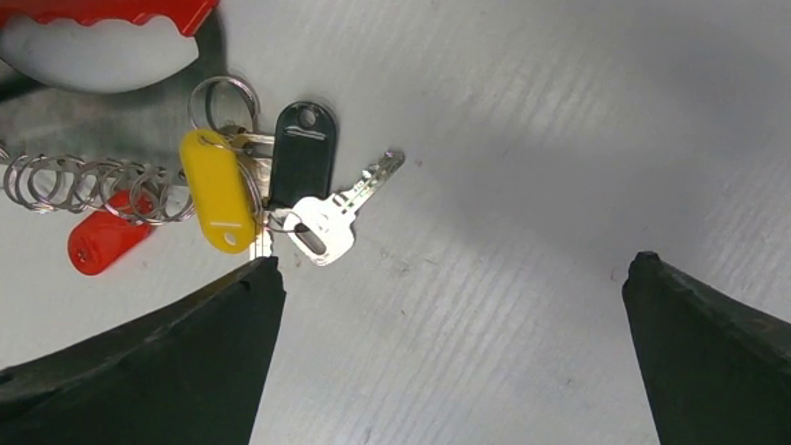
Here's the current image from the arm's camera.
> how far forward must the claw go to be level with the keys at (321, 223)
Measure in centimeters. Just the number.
5.3
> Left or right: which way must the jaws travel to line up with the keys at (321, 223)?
left
